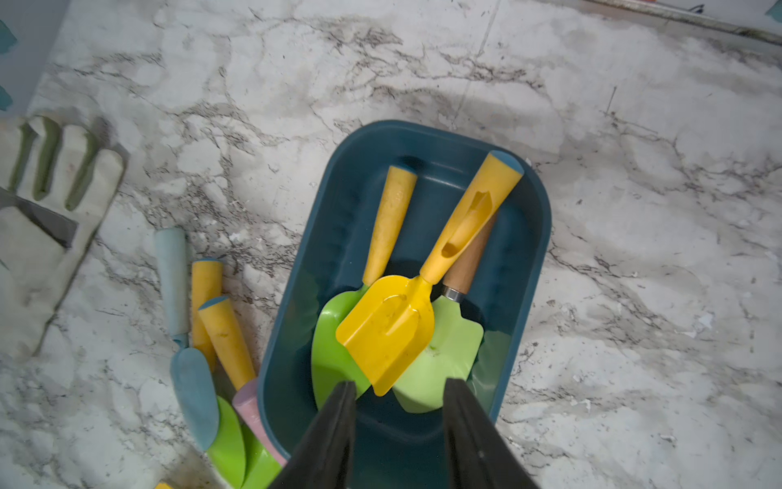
Operator: Does the yellow handle at (501, 172) lie on the left-hand or right-hand side of the gripper?
Robot: Relative to the end effector, the yellow handle at (501, 172) falls on the right.
Operator: fingertips to the yellow handle at (501, 172), forward component along the approach axis only?
Robot: Looking down the gripper's axis, the fingertips are behind the yellow handle at (501, 172) by 116 millimeters.
Operator: Looking at this frame, how far are the fingertips from the yellow shovel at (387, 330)?
Robot: The yellow shovel lies roughly 122 millimeters from the fingertips.
Operator: Relative to the claw's center line in the wrist camera, how far up or down is the yellow handle at (501, 172)?
Robot: To line the gripper up with the yellow handle at (501, 172) in its own frame, it must move 47 millimeters up.
